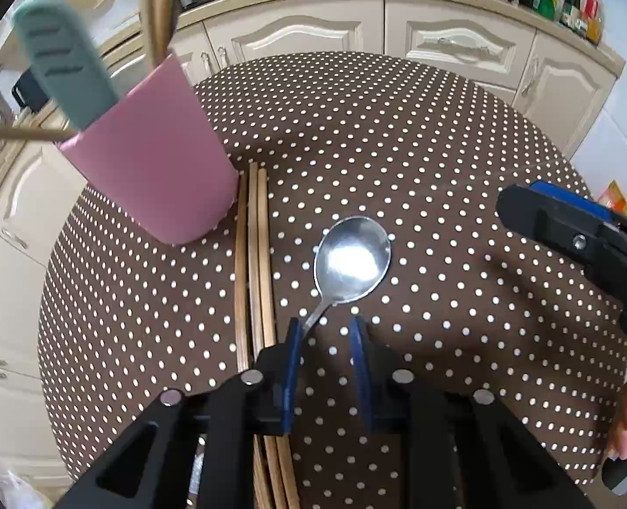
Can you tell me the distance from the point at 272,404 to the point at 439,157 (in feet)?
0.676

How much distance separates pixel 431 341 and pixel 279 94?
0.275 metres

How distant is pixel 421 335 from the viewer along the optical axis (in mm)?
138

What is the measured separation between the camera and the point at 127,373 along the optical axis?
0.477 feet

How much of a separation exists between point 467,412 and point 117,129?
0.177 meters

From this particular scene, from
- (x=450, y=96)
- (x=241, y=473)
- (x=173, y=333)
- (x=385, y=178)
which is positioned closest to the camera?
(x=241, y=473)

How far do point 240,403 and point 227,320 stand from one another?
0.093m

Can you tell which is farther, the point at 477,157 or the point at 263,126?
the point at 263,126

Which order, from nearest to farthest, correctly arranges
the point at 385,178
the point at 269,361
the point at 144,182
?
the point at 269,361, the point at 144,182, the point at 385,178

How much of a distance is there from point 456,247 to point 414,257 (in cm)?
3.1

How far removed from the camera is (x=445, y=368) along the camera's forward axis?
12.7cm

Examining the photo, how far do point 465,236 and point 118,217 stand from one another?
298 millimetres

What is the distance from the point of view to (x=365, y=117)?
0.720ft

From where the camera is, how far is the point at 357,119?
219mm

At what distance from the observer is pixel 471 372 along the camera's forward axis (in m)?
0.123

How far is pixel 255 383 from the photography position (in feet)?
0.259

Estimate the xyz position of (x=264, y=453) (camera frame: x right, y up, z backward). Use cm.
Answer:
(-2.9, -11.0, -11.7)

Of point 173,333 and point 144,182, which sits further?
point 173,333

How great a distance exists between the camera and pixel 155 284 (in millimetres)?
172

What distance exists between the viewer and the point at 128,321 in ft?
0.533

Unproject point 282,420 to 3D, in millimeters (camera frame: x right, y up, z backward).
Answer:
(-10, -48, -67)

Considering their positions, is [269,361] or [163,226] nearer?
[269,361]

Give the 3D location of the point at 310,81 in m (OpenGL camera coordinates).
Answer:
(-0.006, 0.199, -0.262)
